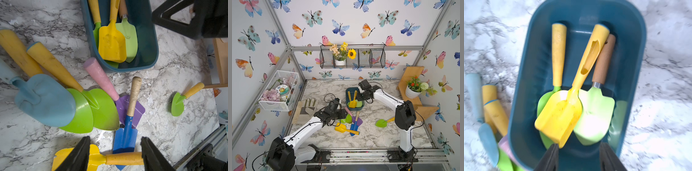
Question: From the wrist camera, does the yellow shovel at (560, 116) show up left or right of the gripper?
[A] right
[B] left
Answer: [B]

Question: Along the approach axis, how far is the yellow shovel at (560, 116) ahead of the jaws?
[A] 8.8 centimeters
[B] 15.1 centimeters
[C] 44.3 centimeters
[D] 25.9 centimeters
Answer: [A]

